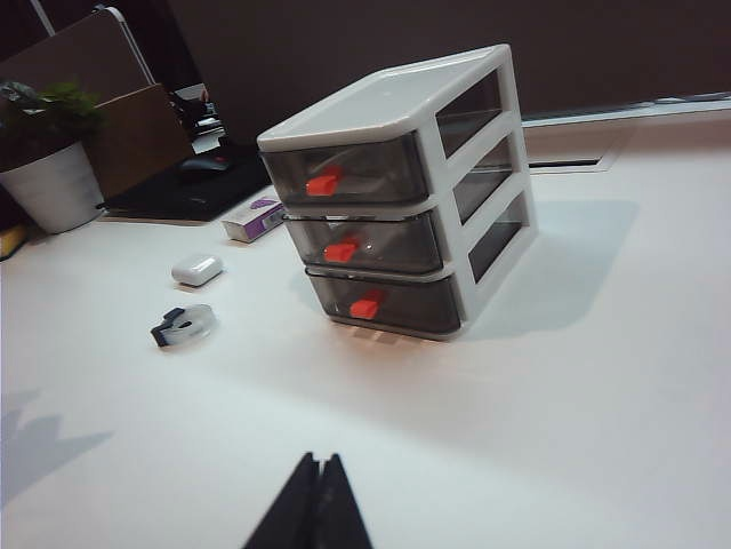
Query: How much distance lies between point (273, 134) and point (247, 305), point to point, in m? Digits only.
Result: 0.200
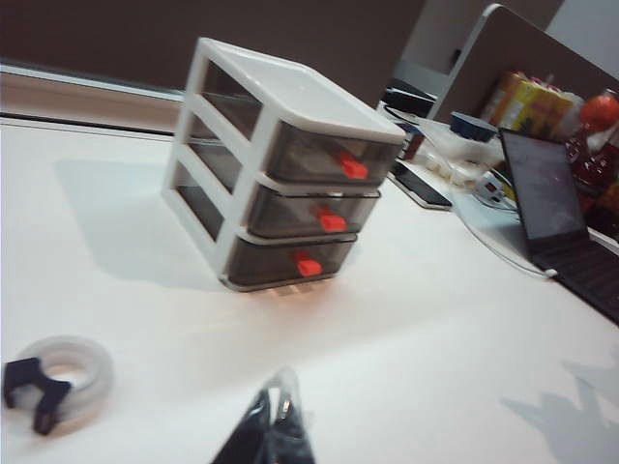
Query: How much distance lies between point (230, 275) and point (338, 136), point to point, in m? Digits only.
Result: 0.145
